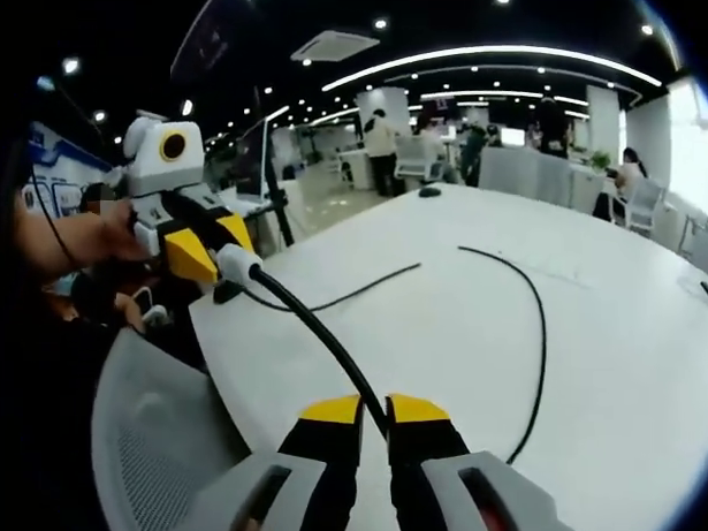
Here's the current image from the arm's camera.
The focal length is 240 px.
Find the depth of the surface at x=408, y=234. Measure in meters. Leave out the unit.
0.651

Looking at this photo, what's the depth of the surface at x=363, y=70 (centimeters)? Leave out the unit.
381.0

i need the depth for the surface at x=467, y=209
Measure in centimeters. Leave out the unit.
77.2

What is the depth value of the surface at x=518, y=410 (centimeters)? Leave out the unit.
19.7

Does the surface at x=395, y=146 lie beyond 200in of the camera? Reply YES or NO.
NO.

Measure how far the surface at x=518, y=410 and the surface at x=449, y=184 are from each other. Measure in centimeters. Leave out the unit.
111.3

